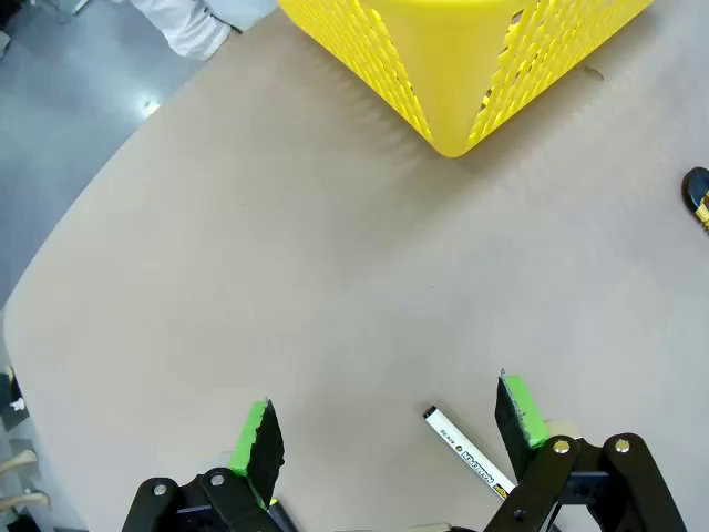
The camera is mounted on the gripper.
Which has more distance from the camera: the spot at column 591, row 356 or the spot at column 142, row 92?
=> Measured from the camera, the farther of the spot at column 142, row 92 and the spot at column 591, row 356 is the spot at column 142, row 92.
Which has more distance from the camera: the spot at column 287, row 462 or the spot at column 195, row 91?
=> Measured from the camera, the farther of the spot at column 195, row 91 and the spot at column 287, row 462 is the spot at column 195, row 91.
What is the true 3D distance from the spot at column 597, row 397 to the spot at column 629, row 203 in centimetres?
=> The 3D distance between the spot at column 597, row 397 and the spot at column 629, row 203 comes to 13.0 centimeters.
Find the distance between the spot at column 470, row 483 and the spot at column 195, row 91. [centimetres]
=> Measured in 3D, the distance from the spot at column 470, row 483 to the spot at column 195, row 91 is 36.9 centimeters.
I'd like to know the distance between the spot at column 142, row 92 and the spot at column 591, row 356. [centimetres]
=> The distance of the spot at column 142, row 92 from the spot at column 591, row 356 is about 195.1 centimeters.
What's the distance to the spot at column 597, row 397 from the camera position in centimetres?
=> From the look of it, the spot at column 597, row 397 is 21.2 centimeters from the camera.
